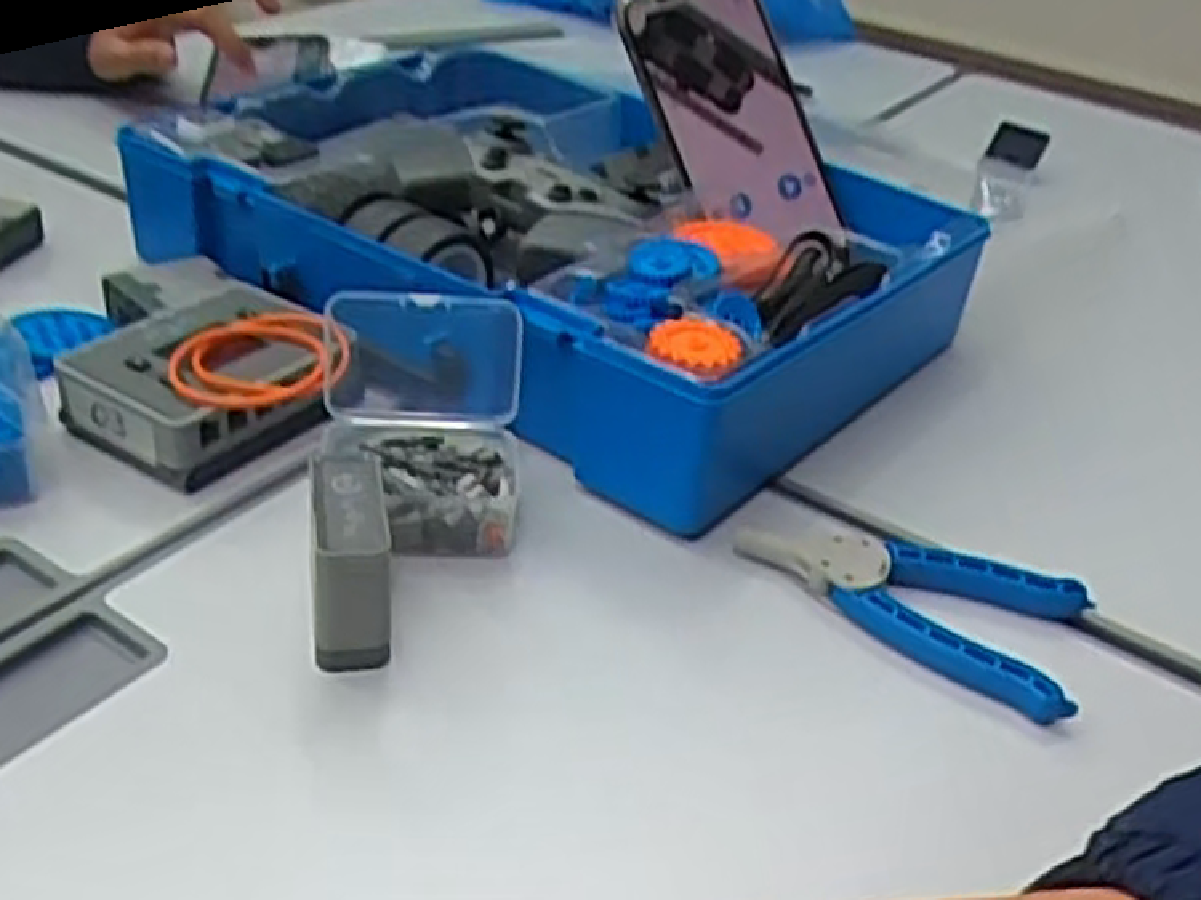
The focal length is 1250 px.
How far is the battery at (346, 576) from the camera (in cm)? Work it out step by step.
Edge pixels: (349, 453), (353, 671)
Real size parallel to the image plane ≈ 7.4 cm
Size in the image = √((353 - 349)² + (671 - 453)²) = 218 px
Distance from the camera = focal length × real size / size in the image = 1250 × 7.4 / 218 = 42.4 cm
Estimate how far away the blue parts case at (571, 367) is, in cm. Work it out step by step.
Edge pixels: (117, 132), (884, 395)
Real size parallel to the image plane ≈ 41.1 cm
Size in the image = √((884 - 117)² + (395 - 132)²) = 811 px
Distance from the camera = focal length × real size / size in the image = 1250 × 41.1 / 811 = 63.3 cm
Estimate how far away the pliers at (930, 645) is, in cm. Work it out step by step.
Edge pixels: (735, 539), (1074, 618)
Real size parallel to the image plane ≈ 13.1 cm
Size in the image = √((1074 - 735)² + (618 - 539)²) = 348 px
Distance from the camera = focal length × real size / size in the image = 1250 × 13.1 / 348 = 47.1 cm
